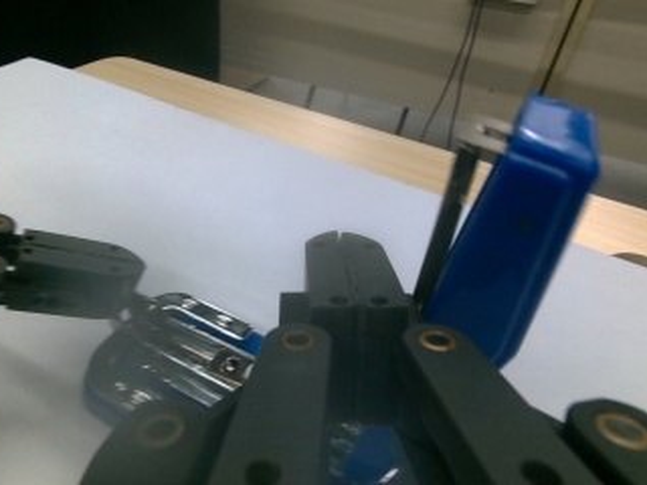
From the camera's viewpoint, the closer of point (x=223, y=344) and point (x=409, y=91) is point (x=223, y=344).
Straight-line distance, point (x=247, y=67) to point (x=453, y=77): 70.0cm.
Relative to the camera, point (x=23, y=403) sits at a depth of 16.3cm.
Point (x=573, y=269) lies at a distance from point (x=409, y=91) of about 118.1cm.
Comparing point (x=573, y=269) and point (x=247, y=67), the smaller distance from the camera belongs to point (x=573, y=269).
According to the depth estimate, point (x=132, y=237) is 23.7cm from the camera.
